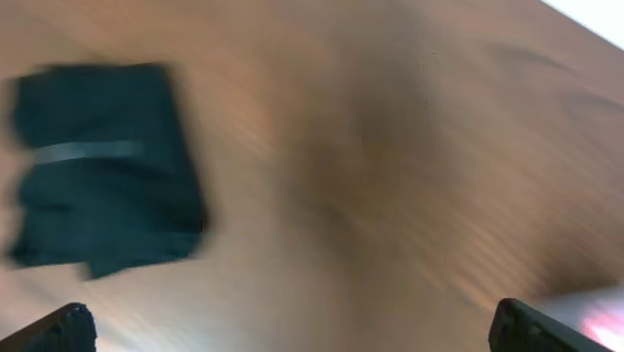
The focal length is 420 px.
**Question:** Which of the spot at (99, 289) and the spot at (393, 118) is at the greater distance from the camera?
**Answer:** The spot at (393, 118)

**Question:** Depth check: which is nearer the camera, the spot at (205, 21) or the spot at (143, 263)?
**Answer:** The spot at (143, 263)

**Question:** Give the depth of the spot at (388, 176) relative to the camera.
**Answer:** ~15.7 in

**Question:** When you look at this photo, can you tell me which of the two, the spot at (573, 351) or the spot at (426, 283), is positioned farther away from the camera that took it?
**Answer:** The spot at (426, 283)

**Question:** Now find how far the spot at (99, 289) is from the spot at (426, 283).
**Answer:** ~11.0 in

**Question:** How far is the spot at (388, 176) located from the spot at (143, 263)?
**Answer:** ~9.1 in

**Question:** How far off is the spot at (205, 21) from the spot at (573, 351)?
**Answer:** ~16.3 in

